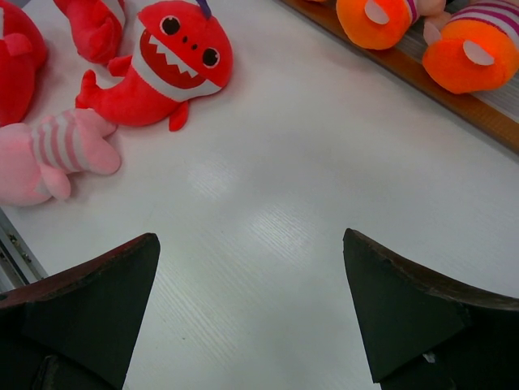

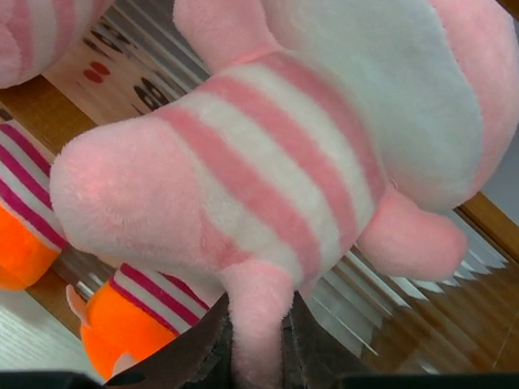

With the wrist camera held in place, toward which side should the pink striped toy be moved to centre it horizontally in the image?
Left.

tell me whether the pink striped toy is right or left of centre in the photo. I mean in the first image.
Left.

